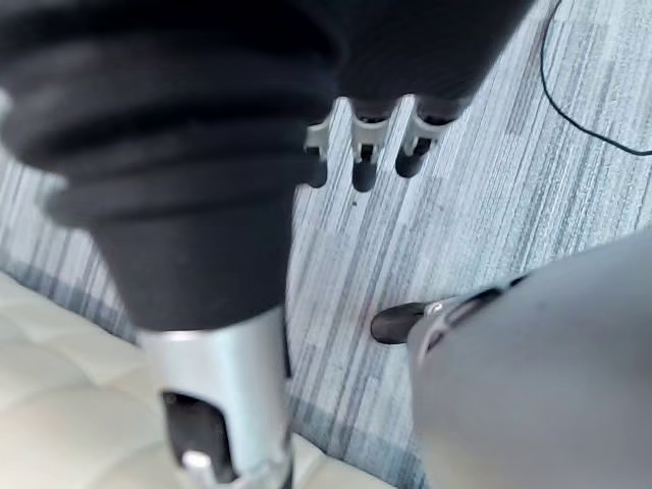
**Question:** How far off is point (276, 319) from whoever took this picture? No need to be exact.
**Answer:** The camera is 60 mm from point (276, 319).

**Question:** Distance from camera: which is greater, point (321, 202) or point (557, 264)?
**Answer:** Point (321, 202).

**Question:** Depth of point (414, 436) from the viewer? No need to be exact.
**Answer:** Looks like 545 mm.

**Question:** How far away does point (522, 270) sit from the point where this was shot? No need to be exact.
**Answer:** Approximately 525 mm.

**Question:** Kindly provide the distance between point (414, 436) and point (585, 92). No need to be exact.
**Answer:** About 676 mm.

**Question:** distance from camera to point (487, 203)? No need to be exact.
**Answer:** About 559 mm from the camera.

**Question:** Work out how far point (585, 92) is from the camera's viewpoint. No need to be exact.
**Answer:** About 526 mm from the camera.

